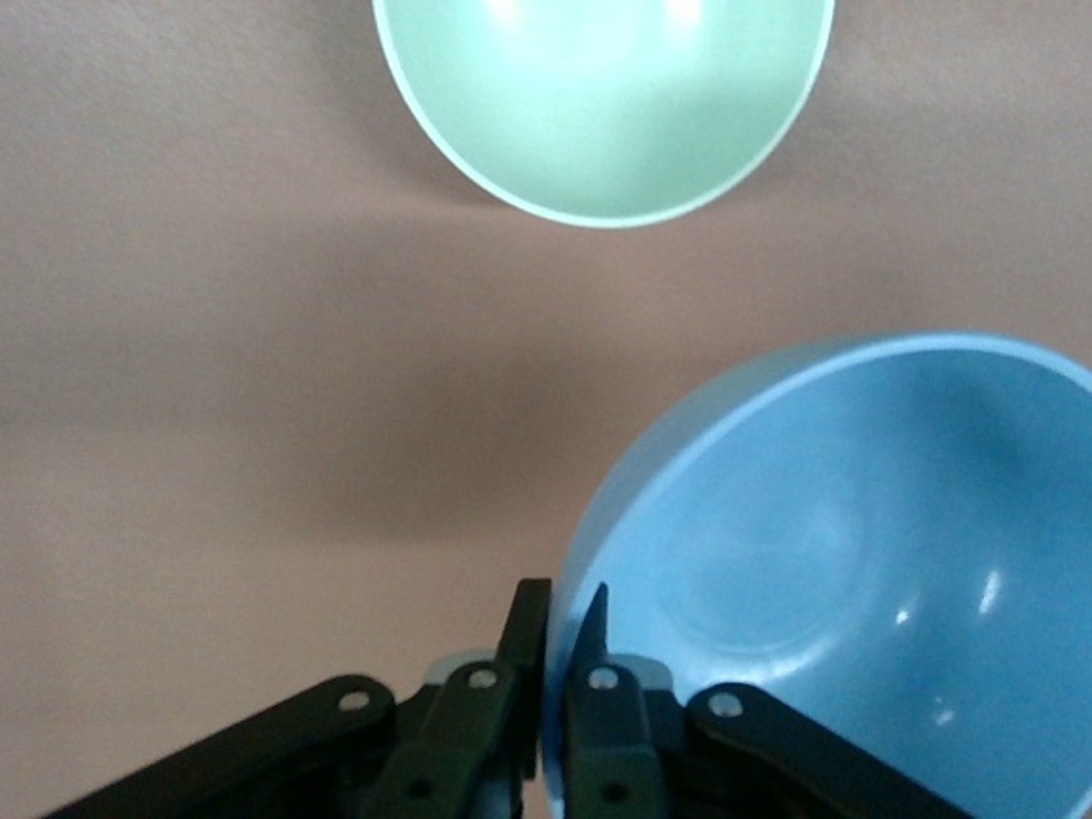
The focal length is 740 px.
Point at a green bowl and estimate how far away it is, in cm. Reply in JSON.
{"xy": [607, 61], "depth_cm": 25.5}
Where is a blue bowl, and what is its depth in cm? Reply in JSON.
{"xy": [918, 535], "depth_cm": 18.9}
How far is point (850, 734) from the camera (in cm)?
19.0
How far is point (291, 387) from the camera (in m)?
0.291
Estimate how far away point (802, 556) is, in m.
0.196
